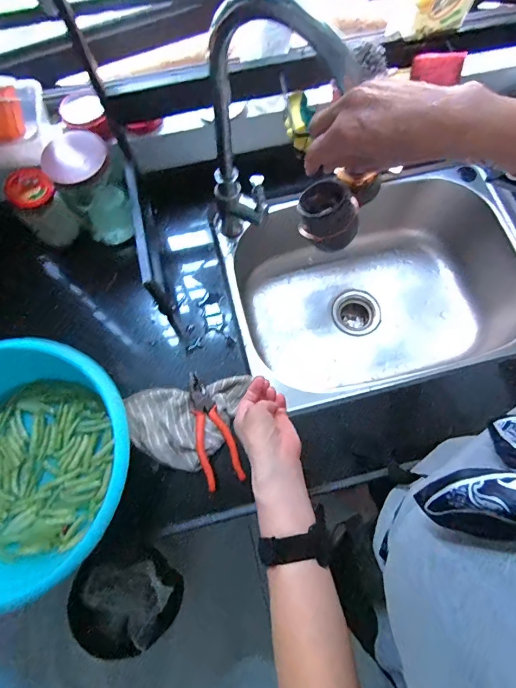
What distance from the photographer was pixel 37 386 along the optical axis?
58.7cm

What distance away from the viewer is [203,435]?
561 mm

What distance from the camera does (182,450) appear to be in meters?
0.556

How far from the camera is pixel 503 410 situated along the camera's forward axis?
0.590 m

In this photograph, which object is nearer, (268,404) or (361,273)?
(268,404)

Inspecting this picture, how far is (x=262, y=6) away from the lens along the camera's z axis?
0.333 meters

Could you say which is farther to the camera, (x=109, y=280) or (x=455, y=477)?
(x=109, y=280)

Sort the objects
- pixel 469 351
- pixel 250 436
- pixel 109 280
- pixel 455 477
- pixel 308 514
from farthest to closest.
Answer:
pixel 469 351 → pixel 109 280 → pixel 250 436 → pixel 308 514 → pixel 455 477

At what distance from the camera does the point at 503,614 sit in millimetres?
171

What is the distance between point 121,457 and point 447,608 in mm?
388

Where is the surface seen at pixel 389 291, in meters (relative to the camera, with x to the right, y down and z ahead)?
(0.308, -0.123, 0.873)

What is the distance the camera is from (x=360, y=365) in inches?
32.47

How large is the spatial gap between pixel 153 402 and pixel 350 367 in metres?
0.438

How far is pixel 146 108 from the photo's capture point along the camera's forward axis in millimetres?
535

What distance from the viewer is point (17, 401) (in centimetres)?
57.9

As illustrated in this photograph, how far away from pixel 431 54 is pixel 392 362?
21.30 inches

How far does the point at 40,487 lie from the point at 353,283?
73.0 centimetres

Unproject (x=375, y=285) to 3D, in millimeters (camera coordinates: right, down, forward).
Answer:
(276, -137, 878)

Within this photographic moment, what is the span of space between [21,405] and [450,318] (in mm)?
850

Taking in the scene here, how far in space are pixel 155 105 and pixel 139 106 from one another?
0.87 inches

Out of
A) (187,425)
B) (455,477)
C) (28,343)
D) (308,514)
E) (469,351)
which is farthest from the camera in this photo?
(469,351)

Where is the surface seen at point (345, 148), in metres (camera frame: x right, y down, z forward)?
(0.073, -0.162, 0.310)

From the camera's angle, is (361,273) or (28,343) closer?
(28,343)
